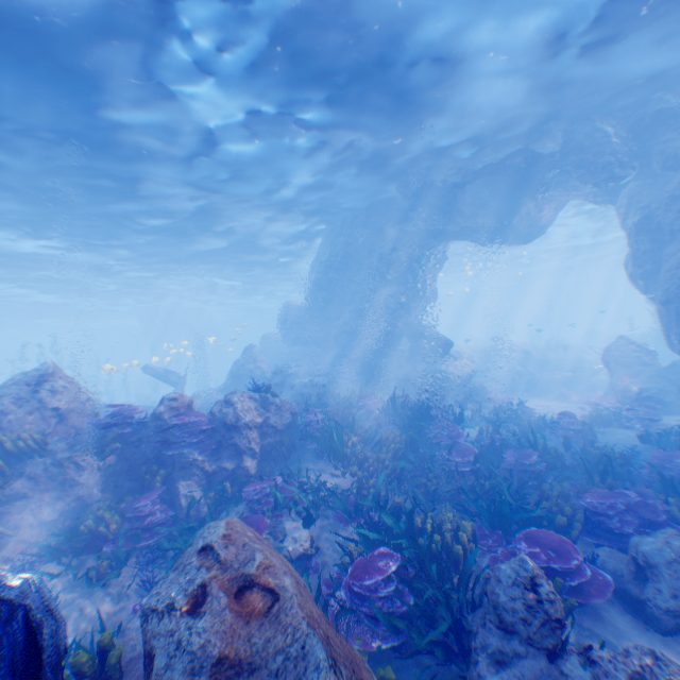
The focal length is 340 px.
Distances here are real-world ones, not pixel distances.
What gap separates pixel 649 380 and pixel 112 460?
69.6ft

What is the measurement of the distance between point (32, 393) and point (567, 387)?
3024 centimetres

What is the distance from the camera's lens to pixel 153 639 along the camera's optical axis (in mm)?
3279

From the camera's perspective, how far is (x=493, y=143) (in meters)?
15.2

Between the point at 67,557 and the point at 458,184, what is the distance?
18365 mm

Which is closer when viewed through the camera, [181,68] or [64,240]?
[181,68]

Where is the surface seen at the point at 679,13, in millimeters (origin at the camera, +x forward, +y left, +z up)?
(9539, -9524, 9166)

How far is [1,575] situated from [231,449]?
632 cm

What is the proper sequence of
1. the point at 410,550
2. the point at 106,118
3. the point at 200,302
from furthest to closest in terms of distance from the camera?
the point at 200,302, the point at 106,118, the point at 410,550

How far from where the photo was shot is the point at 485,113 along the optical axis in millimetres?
13047

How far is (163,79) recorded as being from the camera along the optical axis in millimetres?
10039

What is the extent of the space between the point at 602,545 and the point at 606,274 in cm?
7222

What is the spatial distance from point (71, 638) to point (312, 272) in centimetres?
2142

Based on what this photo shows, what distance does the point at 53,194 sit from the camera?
1589cm

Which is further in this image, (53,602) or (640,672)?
(640,672)

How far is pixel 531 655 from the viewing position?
3885 millimetres

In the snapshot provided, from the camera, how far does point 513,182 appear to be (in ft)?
52.2

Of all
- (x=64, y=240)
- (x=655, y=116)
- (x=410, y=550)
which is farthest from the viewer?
(x=64, y=240)

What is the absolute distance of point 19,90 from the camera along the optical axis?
9.95 meters

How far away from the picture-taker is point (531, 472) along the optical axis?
9.52 metres

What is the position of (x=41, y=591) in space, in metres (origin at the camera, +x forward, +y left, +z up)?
(3.12, 2.73, -2.30)

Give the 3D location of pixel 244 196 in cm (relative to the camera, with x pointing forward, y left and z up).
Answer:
(1786, 500, 756)

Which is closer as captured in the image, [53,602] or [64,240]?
[53,602]
